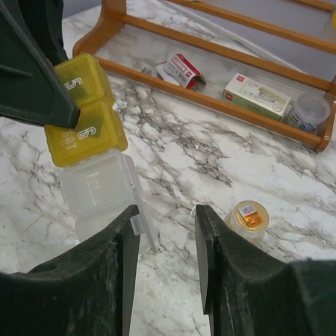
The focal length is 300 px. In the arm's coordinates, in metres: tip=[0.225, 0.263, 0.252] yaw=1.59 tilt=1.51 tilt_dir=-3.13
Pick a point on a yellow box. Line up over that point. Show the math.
Yellow box: at (86, 128)
Where the gripper would land: (154, 310)
Error right in the picture: about -0.046 m
Error up in the picture: about 0.044 m
Picture right, in the arm's axes = (cos(yaw), sin(yaw)) = (cos(1.59), sin(1.59)) = (-0.019, 1.000)
Picture up, in the arm's axes = (-sin(yaw), cos(yaw)) = (-1.000, -0.019)
Move = error right * picture right + error up * picture up = -0.046 * (-0.019, 1.000) + 0.044 * (-1.000, -0.019) = (-0.043, -0.047) m
New position = tip + move = (0.225, 0.263) + (-0.043, -0.047) = (0.182, 0.216) m
Length of the move = sqrt((-0.043)^2 + (-0.047)^2) = 0.064 m
Lined up to begin with (within 0.02 m)? 0.064 >= 0.02, so no
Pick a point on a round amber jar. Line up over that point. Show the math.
Round amber jar: at (249, 218)
Where the gripper would land: (154, 310)
Error right in the picture: about 0.094 m
Error up in the picture: about 0.071 m
Picture right, in the arm's axes = (cos(yaw), sin(yaw)) = (cos(1.59), sin(1.59)) = (-0.019, 1.000)
Picture up, in the arm's axes = (-sin(yaw), cos(yaw)) = (-1.000, -0.019)
Move = error right * picture right + error up * picture up = 0.094 * (-0.019, 1.000) + 0.071 * (-1.000, -0.019) = (-0.073, 0.093) m
New position = tip + move = (0.225, 0.263) + (-0.073, 0.093) = (0.152, 0.356) m
Length of the move = sqrt((-0.073)^2 + 0.093^2) = 0.118 m
Lined up to begin with (within 0.02 m)? 0.118 >= 0.02, so no
